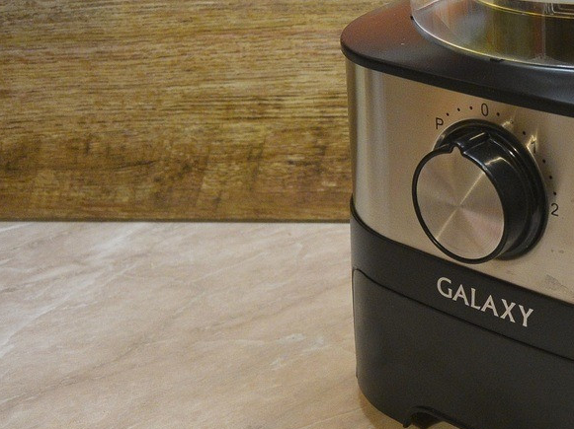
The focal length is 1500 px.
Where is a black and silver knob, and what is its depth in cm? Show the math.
Pixel: (479, 193)
Edge pixels: (451, 128), (507, 256)
Size in the image = sqrt((507 - 451)^2 + (256 - 128)^2) = 140 px
True size ≈ 5.2 cm
Depth = focal length * true size / size in the image = 1500 * 5.2 / 140 = 55.7 cm
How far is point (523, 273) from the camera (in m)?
0.572
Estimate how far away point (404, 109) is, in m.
0.589
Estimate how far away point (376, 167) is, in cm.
61.2
